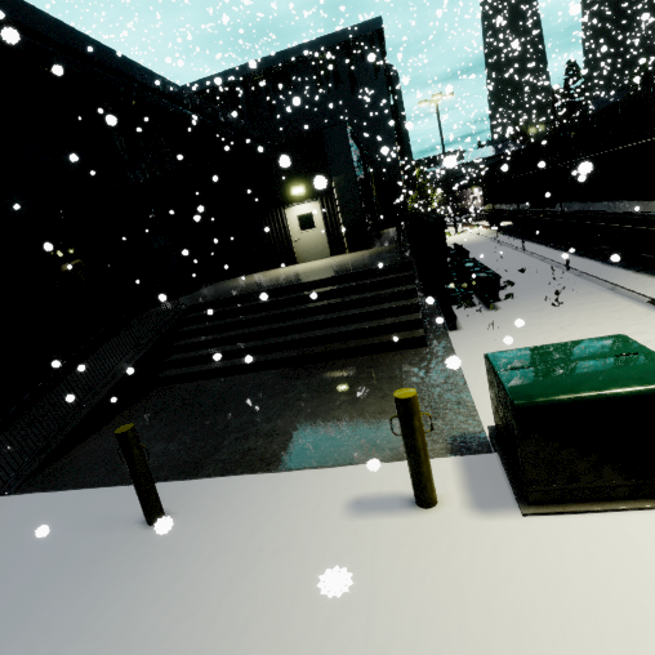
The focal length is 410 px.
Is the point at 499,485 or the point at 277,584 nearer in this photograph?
the point at 277,584

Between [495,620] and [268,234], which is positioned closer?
[495,620]

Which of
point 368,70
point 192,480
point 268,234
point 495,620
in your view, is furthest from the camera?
point 368,70

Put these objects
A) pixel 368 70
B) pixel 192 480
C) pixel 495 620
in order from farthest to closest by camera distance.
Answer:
pixel 368 70, pixel 192 480, pixel 495 620

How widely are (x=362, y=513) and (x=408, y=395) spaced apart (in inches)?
52.3

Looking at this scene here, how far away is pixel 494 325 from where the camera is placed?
926 cm

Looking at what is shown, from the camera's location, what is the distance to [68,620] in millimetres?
3618

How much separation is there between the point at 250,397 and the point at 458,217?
52.2 meters

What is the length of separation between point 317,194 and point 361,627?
1591 centimetres

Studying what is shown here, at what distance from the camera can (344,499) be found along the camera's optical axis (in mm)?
4388

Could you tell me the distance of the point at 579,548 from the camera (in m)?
3.27

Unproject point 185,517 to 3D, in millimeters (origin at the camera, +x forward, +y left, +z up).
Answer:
(4668, 1605, -2128)

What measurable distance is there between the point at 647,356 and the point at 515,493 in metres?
1.70

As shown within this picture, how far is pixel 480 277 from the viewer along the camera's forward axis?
11016 mm

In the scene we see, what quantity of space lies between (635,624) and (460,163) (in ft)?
248

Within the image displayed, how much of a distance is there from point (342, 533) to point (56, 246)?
12.3m

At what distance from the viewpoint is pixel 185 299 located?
549 inches

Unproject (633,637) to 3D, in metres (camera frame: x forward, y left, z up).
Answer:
(2.62, -1.84, -1.86)

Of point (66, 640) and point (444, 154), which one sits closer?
point (66, 640)

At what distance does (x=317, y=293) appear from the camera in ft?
35.4

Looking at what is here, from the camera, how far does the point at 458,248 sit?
67.6 feet

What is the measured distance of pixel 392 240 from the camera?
18941 mm

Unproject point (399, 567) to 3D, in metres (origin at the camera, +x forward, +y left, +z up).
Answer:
(3.43, -0.58, -1.94)
